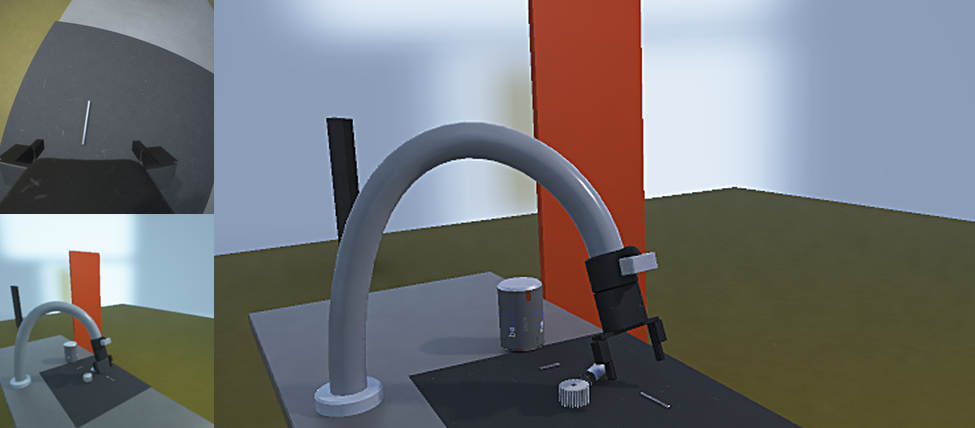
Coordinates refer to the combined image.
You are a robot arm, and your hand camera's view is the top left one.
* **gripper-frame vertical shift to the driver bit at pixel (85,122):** Up 1.4 centimetres.
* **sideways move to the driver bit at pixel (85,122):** Left 0.3 centimetres.
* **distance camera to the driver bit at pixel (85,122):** 17.0 centimetres.
